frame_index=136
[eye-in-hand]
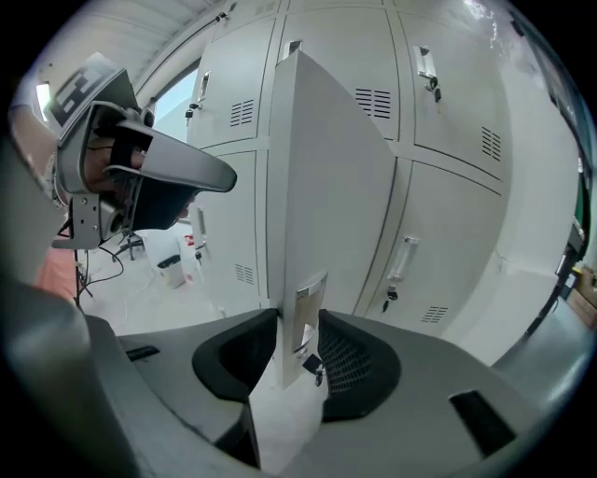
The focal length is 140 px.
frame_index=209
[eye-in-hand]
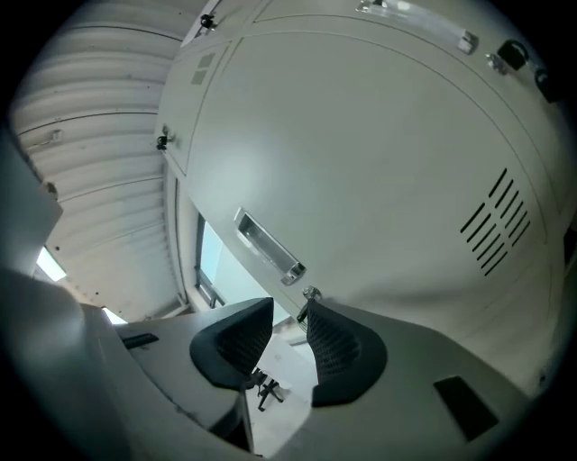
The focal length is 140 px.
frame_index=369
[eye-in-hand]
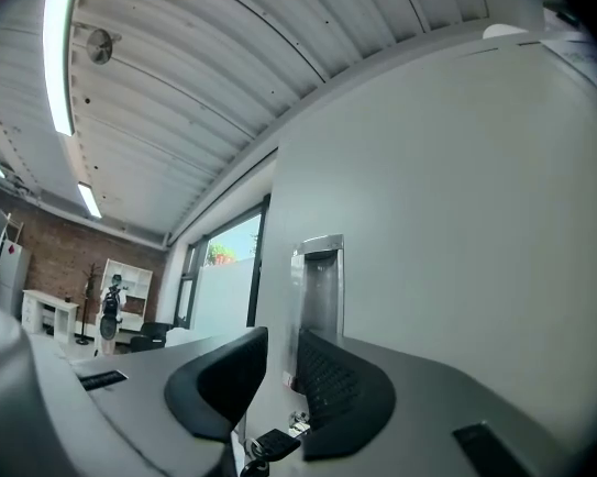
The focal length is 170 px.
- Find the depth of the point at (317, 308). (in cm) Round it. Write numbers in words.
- eleven centimetres
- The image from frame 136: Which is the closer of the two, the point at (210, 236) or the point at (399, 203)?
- the point at (399, 203)
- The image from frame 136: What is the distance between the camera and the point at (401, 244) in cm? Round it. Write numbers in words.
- twenty-five centimetres
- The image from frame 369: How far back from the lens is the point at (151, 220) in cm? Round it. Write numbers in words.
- two hundred fifty-eight centimetres
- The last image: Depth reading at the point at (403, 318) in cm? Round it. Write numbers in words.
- eight centimetres
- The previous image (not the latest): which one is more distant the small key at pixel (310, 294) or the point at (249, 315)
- the small key at pixel (310, 294)
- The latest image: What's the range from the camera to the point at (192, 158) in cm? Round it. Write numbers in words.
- one hundred thirty-nine centimetres
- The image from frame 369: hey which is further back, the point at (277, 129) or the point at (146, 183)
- the point at (146, 183)
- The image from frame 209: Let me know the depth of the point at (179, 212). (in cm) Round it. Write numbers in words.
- one hundred forty-one centimetres
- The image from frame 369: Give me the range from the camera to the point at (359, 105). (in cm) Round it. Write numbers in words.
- fourteen centimetres
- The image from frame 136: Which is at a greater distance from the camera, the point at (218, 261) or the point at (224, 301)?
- the point at (224, 301)
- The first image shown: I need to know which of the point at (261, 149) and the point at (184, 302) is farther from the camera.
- the point at (184, 302)
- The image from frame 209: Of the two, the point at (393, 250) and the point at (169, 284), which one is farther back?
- the point at (169, 284)
